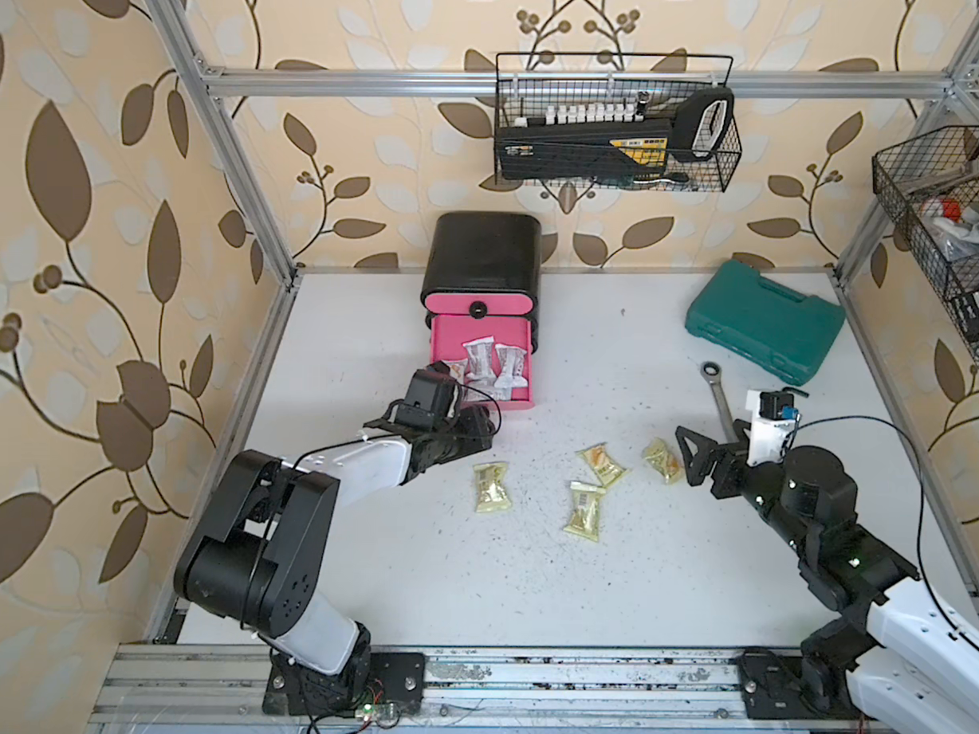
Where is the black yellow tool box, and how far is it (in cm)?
(611, 148), 84.0 cm
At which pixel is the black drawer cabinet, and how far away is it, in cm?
(491, 263), 101.3 cm
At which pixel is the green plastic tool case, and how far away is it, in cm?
(788, 330), 109.2 cm
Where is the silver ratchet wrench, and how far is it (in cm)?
(710, 370), 106.4 cm
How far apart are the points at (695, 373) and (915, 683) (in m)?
0.559
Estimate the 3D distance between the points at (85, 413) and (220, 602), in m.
0.423
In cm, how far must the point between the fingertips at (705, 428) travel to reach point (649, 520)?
18.8
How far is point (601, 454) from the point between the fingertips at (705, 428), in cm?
19.8
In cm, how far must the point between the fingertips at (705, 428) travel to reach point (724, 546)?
20.1
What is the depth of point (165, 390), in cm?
89.1
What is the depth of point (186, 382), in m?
0.936
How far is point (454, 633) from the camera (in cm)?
80.1
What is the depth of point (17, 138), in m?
0.642
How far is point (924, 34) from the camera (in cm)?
89.0
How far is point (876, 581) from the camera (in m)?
0.570
